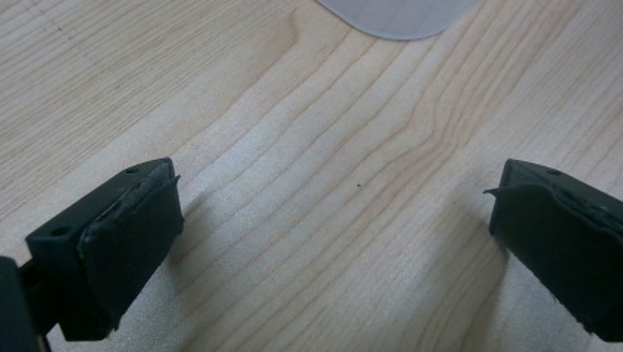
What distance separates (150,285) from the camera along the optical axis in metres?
0.089

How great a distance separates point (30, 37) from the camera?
0.123m

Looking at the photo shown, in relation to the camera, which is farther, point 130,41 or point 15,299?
point 130,41

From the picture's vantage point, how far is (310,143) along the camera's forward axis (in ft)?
0.350

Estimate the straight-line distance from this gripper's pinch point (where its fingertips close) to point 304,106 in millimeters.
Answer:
29

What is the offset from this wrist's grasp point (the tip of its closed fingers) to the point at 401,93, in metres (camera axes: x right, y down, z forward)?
(0.023, -0.032, 0.003)

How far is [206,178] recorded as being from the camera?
10.2 centimetres

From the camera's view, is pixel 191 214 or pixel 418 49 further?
pixel 418 49

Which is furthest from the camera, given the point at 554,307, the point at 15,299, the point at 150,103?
the point at 150,103

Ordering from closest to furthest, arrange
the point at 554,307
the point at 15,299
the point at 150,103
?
1. the point at 15,299
2. the point at 554,307
3. the point at 150,103

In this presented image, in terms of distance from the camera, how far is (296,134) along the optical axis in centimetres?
10.8

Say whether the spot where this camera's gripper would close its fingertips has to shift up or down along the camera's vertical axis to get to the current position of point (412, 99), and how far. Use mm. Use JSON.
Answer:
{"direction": "up", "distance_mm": 30}

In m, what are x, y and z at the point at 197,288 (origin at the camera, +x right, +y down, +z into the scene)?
(-0.032, 0.031, 0.089)

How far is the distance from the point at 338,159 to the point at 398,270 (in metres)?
0.039

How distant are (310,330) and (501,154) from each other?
83 mm

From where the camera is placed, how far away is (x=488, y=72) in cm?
11.9

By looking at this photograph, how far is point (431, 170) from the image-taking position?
103 mm

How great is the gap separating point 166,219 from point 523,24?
15.0 cm

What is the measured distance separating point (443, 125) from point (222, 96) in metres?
0.078

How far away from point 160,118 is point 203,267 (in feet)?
0.179

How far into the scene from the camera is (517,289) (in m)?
0.090

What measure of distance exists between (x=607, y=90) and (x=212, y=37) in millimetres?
149

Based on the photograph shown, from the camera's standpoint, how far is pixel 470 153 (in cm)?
10.6

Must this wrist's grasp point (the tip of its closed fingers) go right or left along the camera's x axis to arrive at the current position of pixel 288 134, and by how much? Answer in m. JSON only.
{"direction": "left", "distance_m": 0.018}

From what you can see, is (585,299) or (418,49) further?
(418,49)

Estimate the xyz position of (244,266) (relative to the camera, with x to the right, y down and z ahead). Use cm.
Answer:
(-1.9, 2.6, 9.1)

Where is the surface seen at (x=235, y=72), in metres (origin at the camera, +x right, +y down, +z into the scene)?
(-0.028, -0.038, 0.118)
